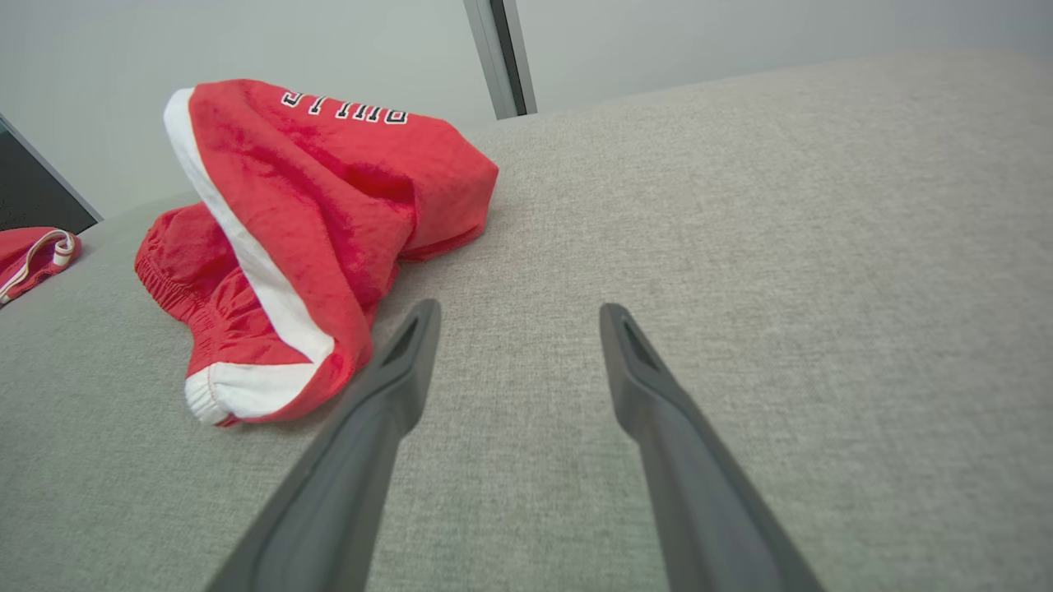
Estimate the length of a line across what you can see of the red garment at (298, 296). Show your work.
True size ≈ 14.2 cm
Endpoints: (273, 420), (339, 101)
Apparent size = sqrt((339 - 273)^2 + (420 - 101)^2) = 326 px
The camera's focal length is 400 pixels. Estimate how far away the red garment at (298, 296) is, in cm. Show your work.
Depth = focal length * true size / apparent size = 400 * 14.2 / 326 = 17.4 cm
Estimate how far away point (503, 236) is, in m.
0.221
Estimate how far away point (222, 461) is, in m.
0.161
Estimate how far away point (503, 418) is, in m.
0.146
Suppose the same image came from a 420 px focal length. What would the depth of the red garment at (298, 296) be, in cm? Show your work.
Depth = focal length * true size / apparent size = 420 * 14.2 / 326 = 18.3 cm
